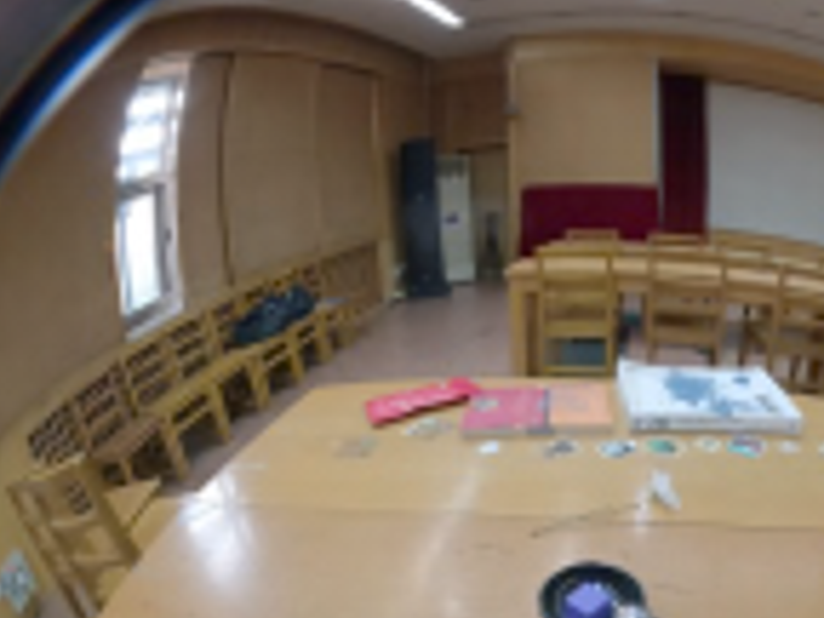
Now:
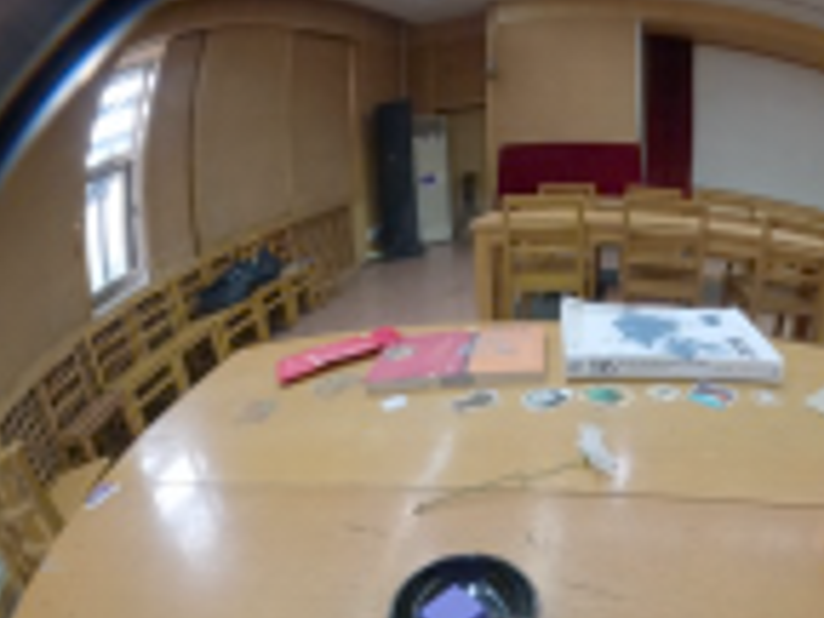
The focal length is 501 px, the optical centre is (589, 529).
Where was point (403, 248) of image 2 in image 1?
[428, 288]
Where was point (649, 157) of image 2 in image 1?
[666, 198]
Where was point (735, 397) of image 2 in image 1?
[764, 447]
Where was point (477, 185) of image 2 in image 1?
[500, 227]
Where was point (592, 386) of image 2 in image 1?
[651, 438]
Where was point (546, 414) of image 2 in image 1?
[619, 462]
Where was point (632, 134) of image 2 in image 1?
[649, 175]
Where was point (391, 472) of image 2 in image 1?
[501, 504]
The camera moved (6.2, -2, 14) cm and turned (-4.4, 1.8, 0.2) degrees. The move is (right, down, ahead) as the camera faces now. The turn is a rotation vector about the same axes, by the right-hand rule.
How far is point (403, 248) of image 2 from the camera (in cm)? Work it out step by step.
In image 1: (428, 288)
Lens distortion: too large to triangulate
Depth ≈ 504.3 cm
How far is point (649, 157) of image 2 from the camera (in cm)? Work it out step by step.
In image 1: (666, 198)
Lens distortion: too large to triangulate
Depth ≈ 447.5 cm
